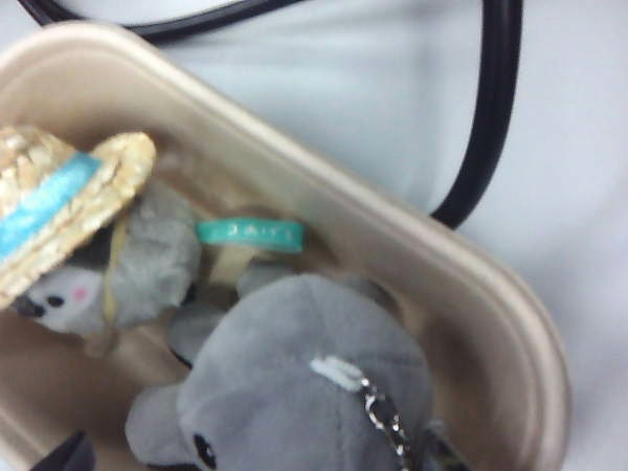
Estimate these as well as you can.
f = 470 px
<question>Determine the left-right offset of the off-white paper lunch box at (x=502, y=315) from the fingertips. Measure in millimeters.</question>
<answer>54 millimeters to the right</answer>
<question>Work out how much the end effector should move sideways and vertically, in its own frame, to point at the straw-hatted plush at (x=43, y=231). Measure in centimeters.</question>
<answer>5.1 centimeters to the left, then 2.7 centimeters up</answer>
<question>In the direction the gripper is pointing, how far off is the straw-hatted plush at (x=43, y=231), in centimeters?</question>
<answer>3.4 centimeters</answer>
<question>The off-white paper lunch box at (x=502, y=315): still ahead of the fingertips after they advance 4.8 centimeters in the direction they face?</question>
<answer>no</answer>
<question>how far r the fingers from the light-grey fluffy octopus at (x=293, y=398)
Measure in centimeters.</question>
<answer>1.2 centimeters</answer>
